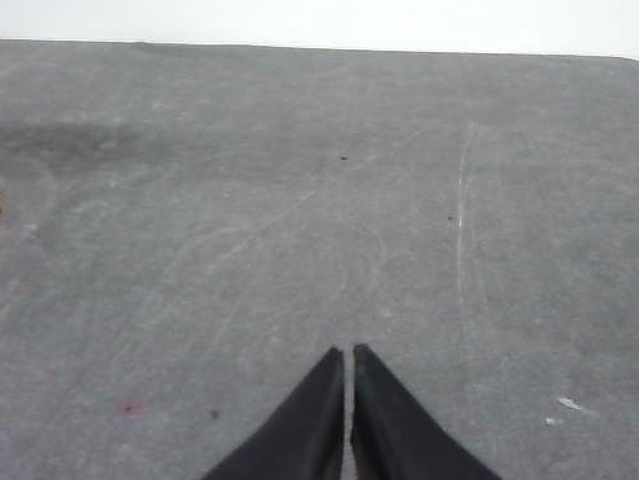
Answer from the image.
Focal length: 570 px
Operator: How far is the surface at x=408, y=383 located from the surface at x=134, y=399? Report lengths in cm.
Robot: 12.2
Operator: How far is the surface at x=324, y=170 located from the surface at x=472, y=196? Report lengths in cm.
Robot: 11.2
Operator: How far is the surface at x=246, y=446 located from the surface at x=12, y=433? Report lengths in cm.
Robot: 21.1
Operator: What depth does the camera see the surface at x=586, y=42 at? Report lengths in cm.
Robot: 66.8
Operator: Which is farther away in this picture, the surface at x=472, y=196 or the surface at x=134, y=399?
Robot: surface at x=472, y=196
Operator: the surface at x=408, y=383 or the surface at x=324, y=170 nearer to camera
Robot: surface at x=408, y=383
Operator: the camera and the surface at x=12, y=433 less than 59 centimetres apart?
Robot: Yes.
